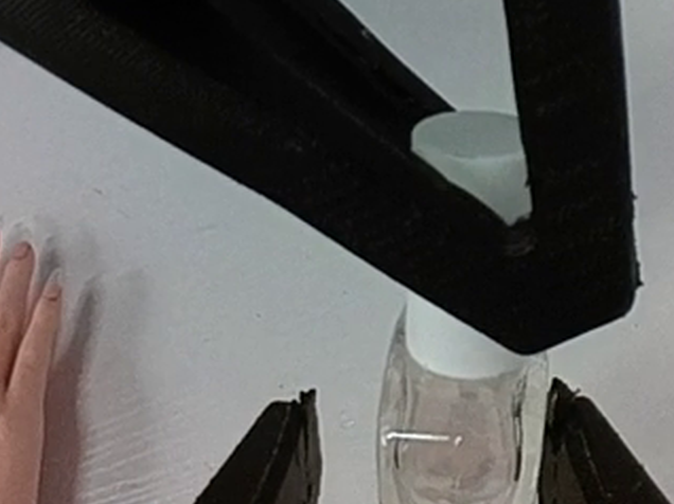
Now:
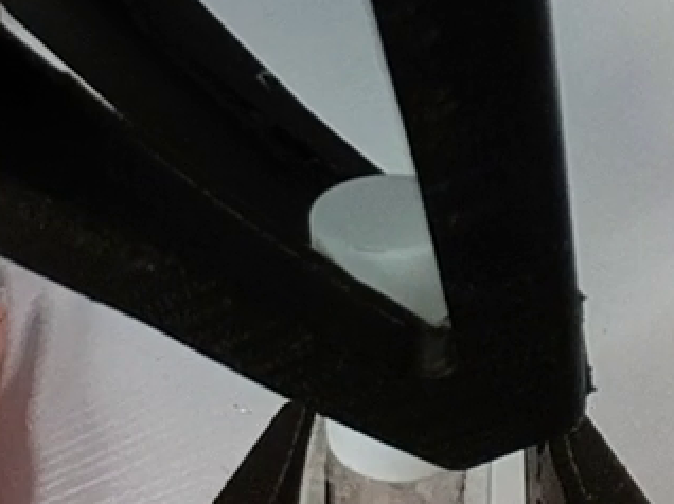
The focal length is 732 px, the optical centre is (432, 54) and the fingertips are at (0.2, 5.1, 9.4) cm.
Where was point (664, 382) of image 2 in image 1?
out of view
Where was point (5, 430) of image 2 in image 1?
[55, 405]
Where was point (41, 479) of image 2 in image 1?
[88, 452]
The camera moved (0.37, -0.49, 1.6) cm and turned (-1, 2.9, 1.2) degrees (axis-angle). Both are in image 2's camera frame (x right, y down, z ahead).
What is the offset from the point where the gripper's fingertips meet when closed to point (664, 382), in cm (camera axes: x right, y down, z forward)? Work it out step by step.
Same point in image 1: out of view, so can't triangulate
Depth: about 25.9 cm
Right of the camera: about 9.2 cm
Down from the camera: about 12.9 cm
Offset = (right, down, depth) - fingertips = (9.2, 12.9, 25.9) - (0.2, 5.1, 9.4) = (9.0, 7.8, 16.5) cm
Is that point where the fingertips would close? no
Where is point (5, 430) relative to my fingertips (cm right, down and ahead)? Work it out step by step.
Same point in image 1: (55, 405)
Lens distortion: too large to triangulate
Depth: about 23.6 cm
Right of the camera: about -17.4 cm
Down from the camera: about 15.4 cm
Offset = (right, down, depth) - fingertips = (-17.4, 15.4, 23.6) - (0.2, 5.1, 9.4) = (-17.6, 10.3, 14.2) cm
Is that point where the fingertips would close? no
